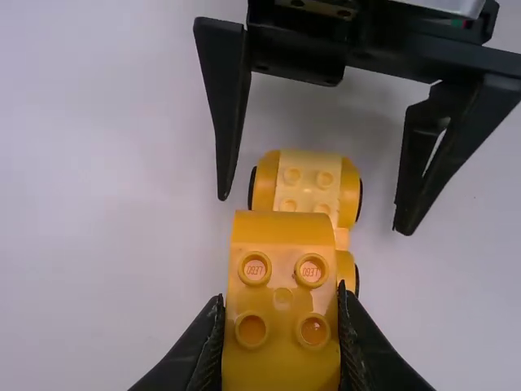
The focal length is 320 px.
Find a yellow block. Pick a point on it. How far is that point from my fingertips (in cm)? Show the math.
Where the fingertips would meet: pixel (269, 314), depth ≈ 9.5 cm
Yellow block: pixel (281, 330), depth ≈ 8.6 cm
Forward = object depth − fingertip depth = 8.6 − 9.5 = -0.9 cm
Right of the fingertips ≈ 0.3 cm
Down from the fingertips ≈ 0.1 cm
Total distance = √(forward² + right² + down²) = √((-0.9)² + 0.3² + 0.1²) = 1.0 cm
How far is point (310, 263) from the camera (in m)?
0.094
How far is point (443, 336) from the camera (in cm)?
17.3
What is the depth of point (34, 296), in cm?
18.2
